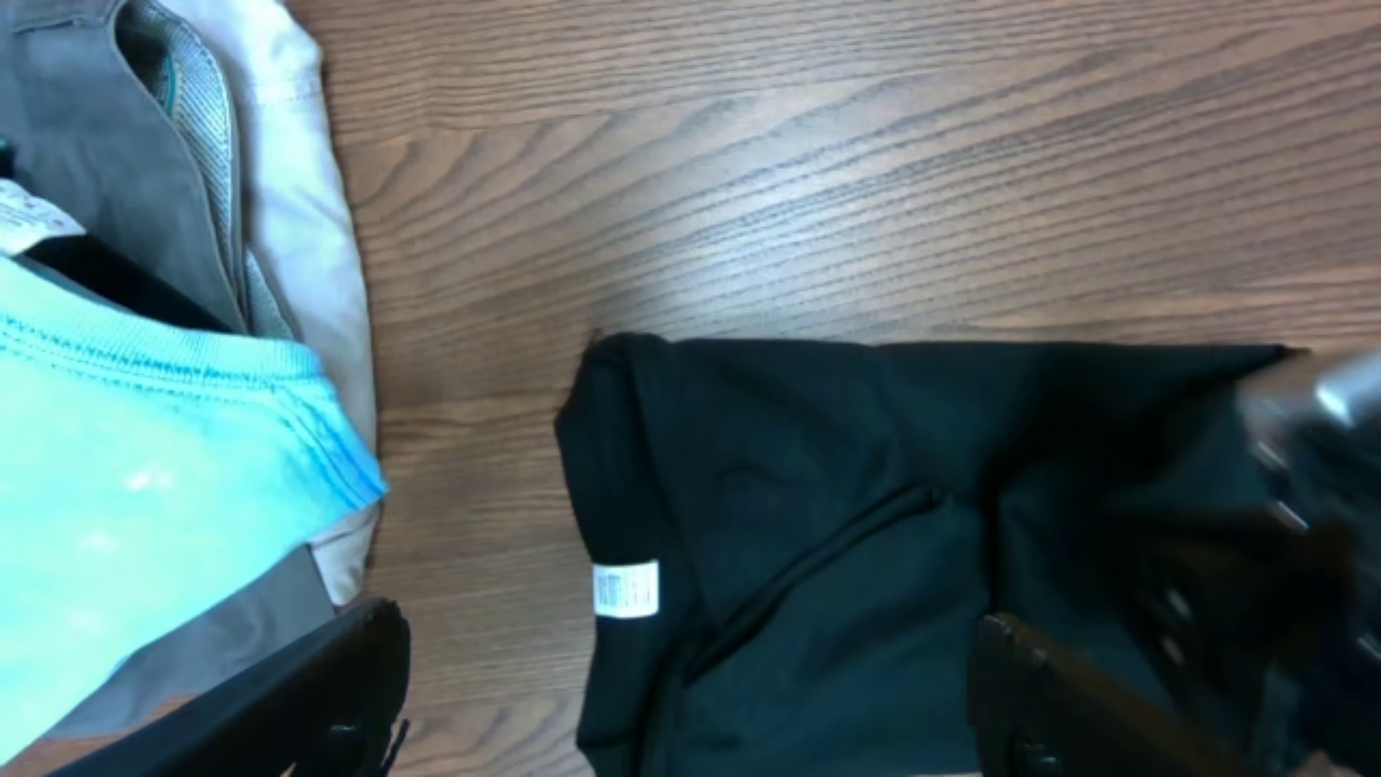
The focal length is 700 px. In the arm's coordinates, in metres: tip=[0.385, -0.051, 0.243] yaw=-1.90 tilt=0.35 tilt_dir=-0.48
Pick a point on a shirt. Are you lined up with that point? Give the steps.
Shirt: pixel (866, 519)
Spot straight below the gripper: (661, 406)
Error right in the picture ≈ 0.099 m
Error up in the picture ≈ -0.056 m
Picture right, in the arm's axes = (cos(yaw), sin(yaw)) = (cos(-1.90), sin(-1.90)) = (-0.323, -0.946)
Picture up, in the arm's axes = (-sin(yaw), cos(yaw)) = (0.946, -0.323)
Move = error right × picture right + error up × picture up = 0.099 × (-0.323, -0.946) + (-0.056) × (0.946, -0.323) = (-0.085, -0.076) m
Goal = tip + move = (0.385, -0.051) + (-0.085, -0.076) = (0.300, -0.127) m
Length of the move = √((-0.085)² + (-0.076)²) = 0.114 m
Lined up (within 0.02 m)? 0.114 ≥ 0.02, so no
